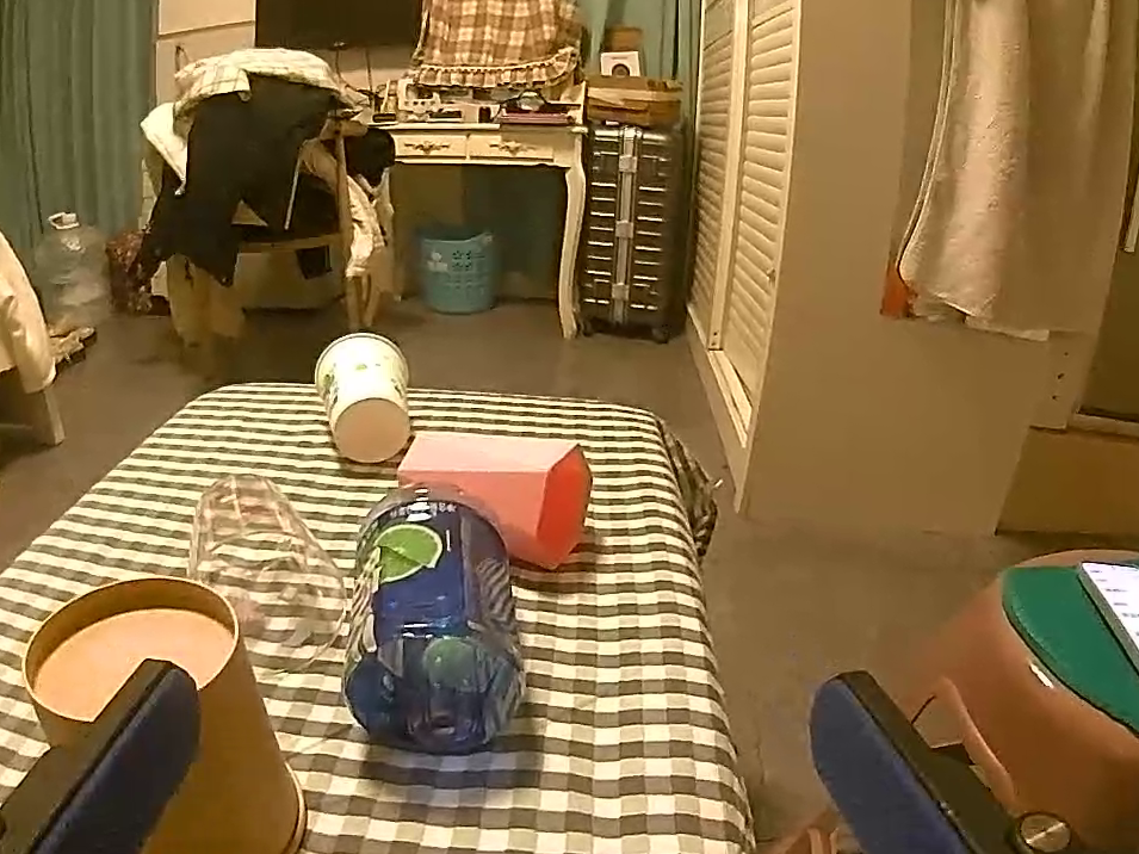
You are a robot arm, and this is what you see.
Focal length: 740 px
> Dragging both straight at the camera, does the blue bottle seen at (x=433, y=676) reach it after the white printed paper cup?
no
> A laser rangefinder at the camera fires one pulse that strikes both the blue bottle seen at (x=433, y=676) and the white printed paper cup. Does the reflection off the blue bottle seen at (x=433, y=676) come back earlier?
yes
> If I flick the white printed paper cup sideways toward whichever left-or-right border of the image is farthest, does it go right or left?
right
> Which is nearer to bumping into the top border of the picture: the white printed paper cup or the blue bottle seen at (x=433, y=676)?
the white printed paper cup
